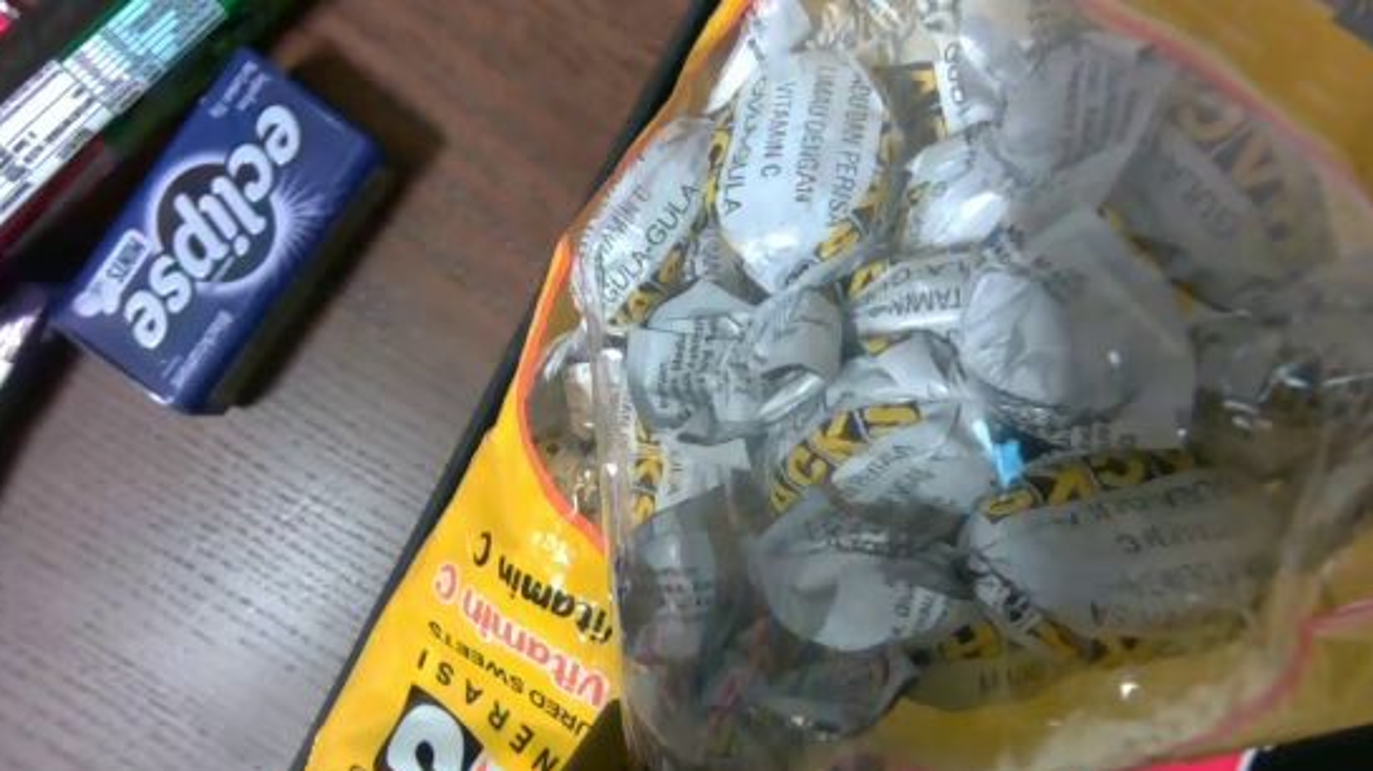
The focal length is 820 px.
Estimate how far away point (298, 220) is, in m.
0.182
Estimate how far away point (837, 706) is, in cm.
8.1
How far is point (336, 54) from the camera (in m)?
0.200
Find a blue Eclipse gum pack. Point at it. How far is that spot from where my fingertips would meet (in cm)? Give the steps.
Where the fingertips would meet: pixel (705, 744), depth ≈ 9.5 cm
Blue Eclipse gum pack: pixel (263, 187), depth ≈ 18.1 cm
Forward = object depth − fingertip depth = 18.1 − 9.5 = 8.6 cm
Right of the fingertips ≈ -9.9 cm
Down from the fingertips ≈ -9.3 cm
Total distance = √(forward² + right² + down²) = √(8.6² + (-9.9)² + (-9.3)²) = 16.1 cm
